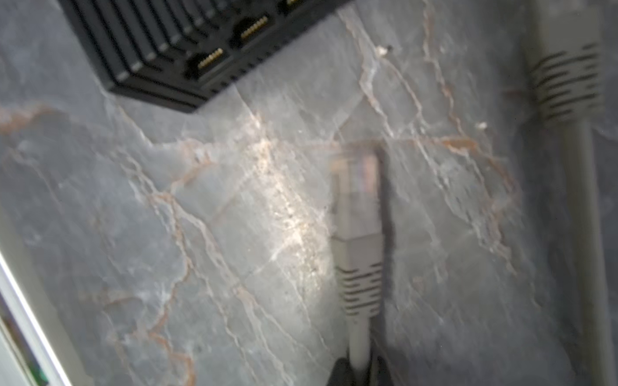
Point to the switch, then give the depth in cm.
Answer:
(186,8), 7.0 cm

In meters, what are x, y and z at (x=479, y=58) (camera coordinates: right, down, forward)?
(0.046, -0.034, 0.074)

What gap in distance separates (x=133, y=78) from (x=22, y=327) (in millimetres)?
125

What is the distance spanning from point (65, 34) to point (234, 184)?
7.2 cm

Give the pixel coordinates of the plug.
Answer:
(357, 199)

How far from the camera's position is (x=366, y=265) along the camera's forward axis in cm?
8.3

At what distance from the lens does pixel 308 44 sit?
0.09m

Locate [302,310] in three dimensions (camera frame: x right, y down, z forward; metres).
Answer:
(-0.001, 0.037, 0.097)

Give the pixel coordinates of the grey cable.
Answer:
[359,341]

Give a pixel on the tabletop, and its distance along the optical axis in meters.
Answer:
(205, 273), 0.107 meters

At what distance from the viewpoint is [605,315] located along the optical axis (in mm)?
69

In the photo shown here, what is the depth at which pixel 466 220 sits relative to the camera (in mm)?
79

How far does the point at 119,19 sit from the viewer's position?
7.4cm

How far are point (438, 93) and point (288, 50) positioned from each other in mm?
45

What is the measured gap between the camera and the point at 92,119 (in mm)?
113

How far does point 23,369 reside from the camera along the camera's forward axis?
14.3cm

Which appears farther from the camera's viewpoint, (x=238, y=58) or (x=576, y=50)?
(x=238, y=58)

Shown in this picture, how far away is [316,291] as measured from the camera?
95 mm

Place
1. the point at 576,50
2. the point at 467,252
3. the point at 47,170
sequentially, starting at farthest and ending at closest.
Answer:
the point at 47,170, the point at 467,252, the point at 576,50

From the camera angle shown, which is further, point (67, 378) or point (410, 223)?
point (67, 378)

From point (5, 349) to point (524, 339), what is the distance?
20.0 centimetres
